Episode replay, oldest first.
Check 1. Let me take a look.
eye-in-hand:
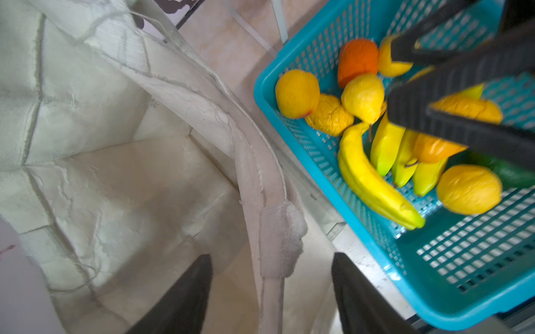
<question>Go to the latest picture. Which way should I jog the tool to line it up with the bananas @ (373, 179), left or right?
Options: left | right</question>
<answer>right</answer>
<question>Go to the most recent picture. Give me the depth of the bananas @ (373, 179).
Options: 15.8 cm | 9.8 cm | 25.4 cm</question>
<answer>25.4 cm</answer>
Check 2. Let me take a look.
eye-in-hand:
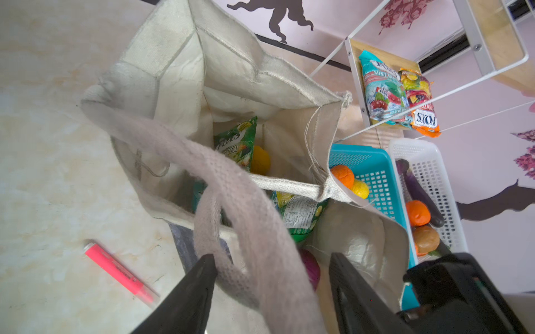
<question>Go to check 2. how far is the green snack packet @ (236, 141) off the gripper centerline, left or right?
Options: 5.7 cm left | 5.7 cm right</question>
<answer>5.7 cm left</answer>
